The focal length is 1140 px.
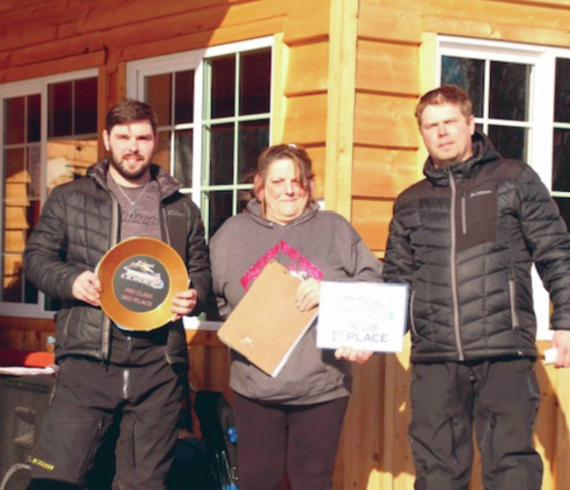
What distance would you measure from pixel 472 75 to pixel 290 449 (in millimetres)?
2521

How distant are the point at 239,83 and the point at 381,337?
2459mm

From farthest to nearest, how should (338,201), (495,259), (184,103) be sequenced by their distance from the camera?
(184,103) > (338,201) > (495,259)

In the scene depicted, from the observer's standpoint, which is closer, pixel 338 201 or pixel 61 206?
pixel 61 206

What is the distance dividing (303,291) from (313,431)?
545 millimetres

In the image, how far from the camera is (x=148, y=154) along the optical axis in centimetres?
464

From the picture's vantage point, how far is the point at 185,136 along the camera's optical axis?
6766mm

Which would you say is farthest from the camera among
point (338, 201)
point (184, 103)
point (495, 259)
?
point (184, 103)

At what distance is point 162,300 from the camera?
4.62 m

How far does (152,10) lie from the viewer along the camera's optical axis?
268 inches

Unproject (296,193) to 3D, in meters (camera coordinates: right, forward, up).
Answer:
(0.04, 4.50, 0.20)

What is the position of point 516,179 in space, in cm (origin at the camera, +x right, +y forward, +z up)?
(88, 433, 25)

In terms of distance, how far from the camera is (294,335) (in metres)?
4.45

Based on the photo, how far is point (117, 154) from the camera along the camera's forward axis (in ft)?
15.2

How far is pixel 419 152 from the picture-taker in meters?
5.81

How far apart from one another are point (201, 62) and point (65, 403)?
8.62 ft

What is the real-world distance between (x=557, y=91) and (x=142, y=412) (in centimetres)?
304

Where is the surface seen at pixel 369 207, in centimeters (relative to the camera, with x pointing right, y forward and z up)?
(42, 570, 19)

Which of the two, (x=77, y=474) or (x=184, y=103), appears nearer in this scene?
(x=77, y=474)

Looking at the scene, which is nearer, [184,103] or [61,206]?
[61,206]

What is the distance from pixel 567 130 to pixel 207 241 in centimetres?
216

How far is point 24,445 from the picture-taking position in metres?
5.50

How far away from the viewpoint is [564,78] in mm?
6250
